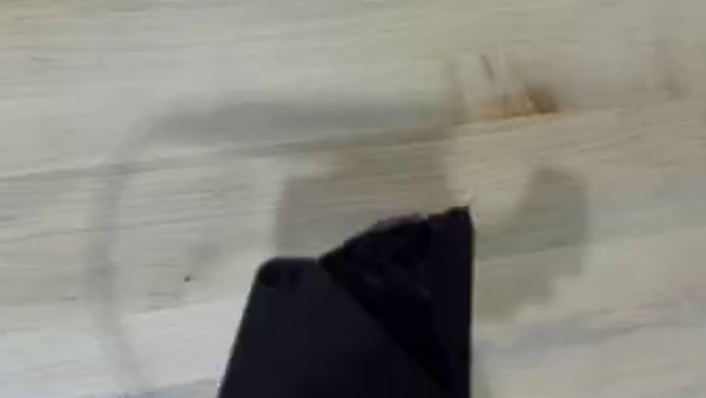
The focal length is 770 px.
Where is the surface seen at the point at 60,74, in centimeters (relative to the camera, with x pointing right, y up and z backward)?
(-17.2, 7.5, -49.0)

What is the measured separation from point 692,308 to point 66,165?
41.6 cm

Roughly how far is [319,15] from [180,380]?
24.2 centimetres

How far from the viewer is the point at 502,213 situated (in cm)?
50.3

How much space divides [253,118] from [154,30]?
79 mm

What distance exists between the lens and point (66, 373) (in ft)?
1.622

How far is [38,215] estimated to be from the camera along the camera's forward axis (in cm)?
49.2

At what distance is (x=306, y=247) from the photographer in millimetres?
498

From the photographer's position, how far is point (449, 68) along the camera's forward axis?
0.499 m

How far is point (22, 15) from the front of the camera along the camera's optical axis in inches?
19.22

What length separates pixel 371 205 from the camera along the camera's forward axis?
1.637ft

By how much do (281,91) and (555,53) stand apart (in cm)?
18.3

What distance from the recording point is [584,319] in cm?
50.7

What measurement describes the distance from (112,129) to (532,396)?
0.316 m

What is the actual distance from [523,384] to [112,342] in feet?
0.851

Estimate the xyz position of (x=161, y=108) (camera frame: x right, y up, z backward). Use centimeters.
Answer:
(-11.5, 5.6, -49.2)

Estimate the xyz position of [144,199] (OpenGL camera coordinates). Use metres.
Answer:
(-0.125, 0.001, -0.494)

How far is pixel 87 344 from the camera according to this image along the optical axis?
19.47 inches
